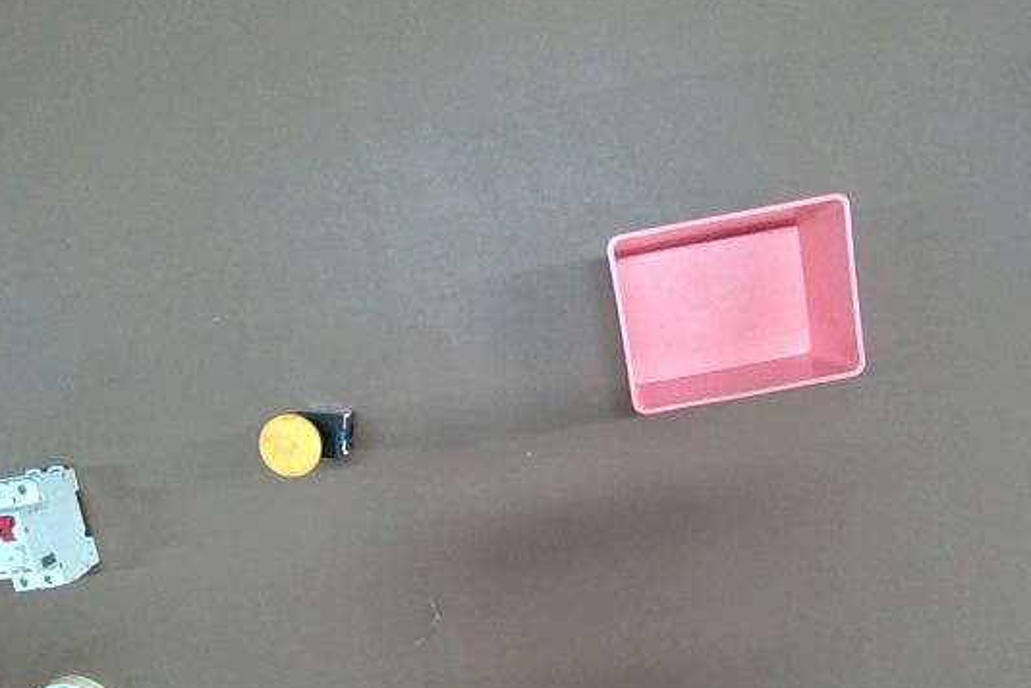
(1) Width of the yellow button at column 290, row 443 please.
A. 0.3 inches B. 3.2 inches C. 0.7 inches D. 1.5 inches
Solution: D
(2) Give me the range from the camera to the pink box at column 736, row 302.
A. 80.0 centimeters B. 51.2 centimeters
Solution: B
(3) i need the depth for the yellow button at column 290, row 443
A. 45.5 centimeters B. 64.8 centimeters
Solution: A
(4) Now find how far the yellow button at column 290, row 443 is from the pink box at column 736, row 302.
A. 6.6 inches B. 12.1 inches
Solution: B
